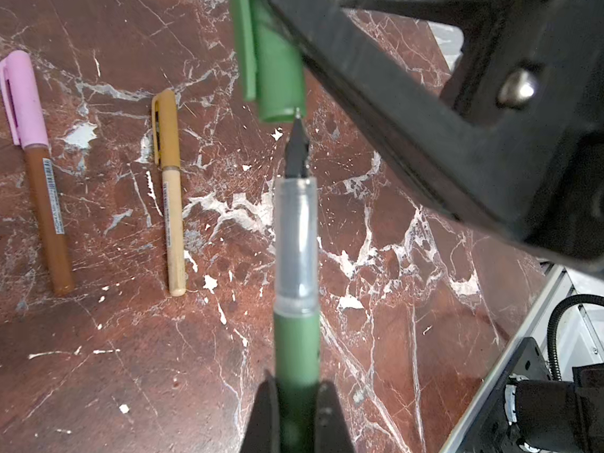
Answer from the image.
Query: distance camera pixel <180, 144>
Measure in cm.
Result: 26.9 centimeters
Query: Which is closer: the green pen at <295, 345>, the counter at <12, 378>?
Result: the green pen
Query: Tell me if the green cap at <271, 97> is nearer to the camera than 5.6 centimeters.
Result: no
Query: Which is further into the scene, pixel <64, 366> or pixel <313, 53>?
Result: pixel <64, 366>
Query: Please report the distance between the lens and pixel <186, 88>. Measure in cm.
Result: 28.4 centimeters
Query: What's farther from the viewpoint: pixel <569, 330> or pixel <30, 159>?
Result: pixel <569, 330>
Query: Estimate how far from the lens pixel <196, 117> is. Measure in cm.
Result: 28.2 centimeters
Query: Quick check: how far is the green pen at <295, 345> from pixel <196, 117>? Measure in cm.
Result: 23.8 centimeters
